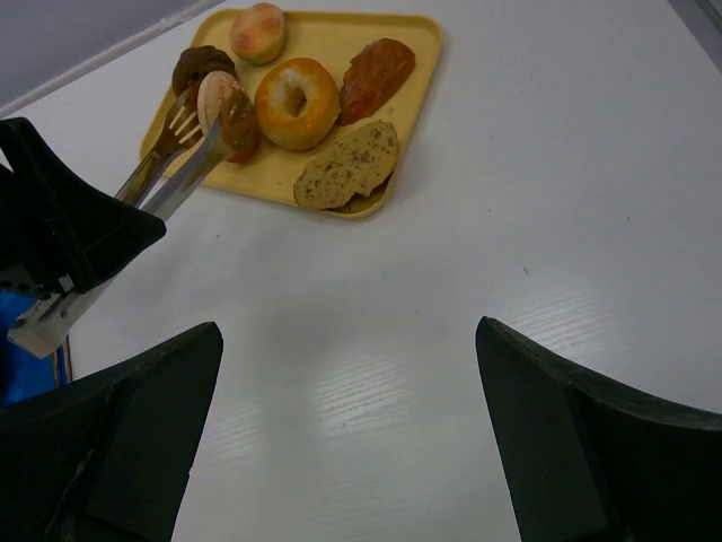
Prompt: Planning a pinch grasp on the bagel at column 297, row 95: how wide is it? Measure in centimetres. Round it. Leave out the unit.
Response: 8

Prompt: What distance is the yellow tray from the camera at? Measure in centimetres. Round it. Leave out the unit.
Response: 47

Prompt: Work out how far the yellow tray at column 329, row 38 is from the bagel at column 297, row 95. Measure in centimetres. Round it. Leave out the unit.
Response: 10

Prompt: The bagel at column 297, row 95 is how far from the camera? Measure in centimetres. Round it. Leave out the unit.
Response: 42

